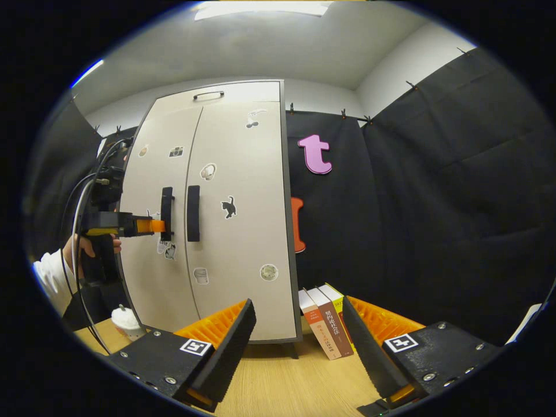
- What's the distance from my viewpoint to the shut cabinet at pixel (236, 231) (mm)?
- 421mm
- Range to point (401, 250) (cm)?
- 74.9cm
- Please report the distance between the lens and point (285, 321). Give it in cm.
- 39.6cm
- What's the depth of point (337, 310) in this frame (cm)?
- 42.0cm
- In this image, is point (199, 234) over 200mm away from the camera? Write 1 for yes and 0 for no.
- 1
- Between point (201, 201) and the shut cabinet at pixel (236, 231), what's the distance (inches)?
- 4.8in
